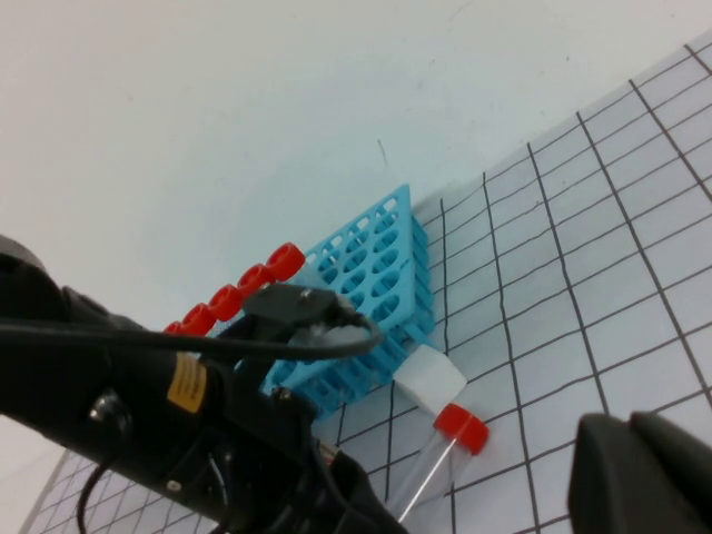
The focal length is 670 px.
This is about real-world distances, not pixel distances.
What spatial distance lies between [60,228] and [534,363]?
47.9 cm

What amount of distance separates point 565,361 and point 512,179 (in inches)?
8.29

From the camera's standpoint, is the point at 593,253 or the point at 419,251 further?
the point at 419,251

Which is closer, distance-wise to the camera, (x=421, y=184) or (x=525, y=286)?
(x=525, y=286)

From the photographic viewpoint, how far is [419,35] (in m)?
0.52

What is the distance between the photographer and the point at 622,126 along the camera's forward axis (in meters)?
0.49

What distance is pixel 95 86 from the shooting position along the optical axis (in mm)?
568

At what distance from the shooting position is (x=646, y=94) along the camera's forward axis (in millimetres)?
498

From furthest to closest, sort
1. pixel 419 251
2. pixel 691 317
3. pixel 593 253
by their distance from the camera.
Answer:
1. pixel 419 251
2. pixel 593 253
3. pixel 691 317

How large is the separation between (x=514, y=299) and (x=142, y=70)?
0.35 m

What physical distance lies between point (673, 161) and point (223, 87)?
34.6 centimetres

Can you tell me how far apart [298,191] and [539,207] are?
0.722ft

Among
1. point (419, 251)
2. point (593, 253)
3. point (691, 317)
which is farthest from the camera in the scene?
point (419, 251)

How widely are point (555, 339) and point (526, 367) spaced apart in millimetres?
23

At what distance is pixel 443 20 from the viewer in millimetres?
515

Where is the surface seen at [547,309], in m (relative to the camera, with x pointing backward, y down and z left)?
(-0.408, 0.021, -0.121)

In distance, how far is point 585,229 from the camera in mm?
438

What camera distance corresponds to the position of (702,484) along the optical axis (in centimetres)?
8.7

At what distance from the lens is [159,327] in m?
0.71

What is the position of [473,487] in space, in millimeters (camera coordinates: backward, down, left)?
(-352, 111, -66)

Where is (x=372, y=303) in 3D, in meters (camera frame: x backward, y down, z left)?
(-0.457, 0.019, -0.017)

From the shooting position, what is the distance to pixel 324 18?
52.1 cm
